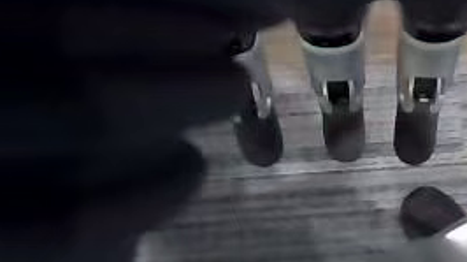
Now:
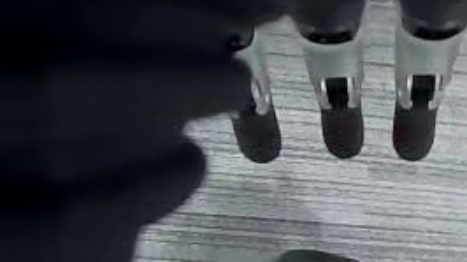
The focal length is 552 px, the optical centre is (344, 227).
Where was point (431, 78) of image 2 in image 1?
on the gripper
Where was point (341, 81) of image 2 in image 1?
on the gripper
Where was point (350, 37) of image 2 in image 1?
on the gripper
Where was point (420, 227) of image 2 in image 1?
out of view
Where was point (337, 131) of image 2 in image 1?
on the gripper
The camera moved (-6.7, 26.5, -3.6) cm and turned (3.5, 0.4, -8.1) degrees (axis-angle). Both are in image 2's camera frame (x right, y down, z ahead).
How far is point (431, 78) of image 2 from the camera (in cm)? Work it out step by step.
Same point in image 1: it moves with the camera, so can't triangulate
Depth by eye ≈ 16.0 cm
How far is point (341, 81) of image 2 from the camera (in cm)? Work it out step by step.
Same point in image 1: it moves with the camera, so can't triangulate
Depth by eye ≈ 16.2 cm
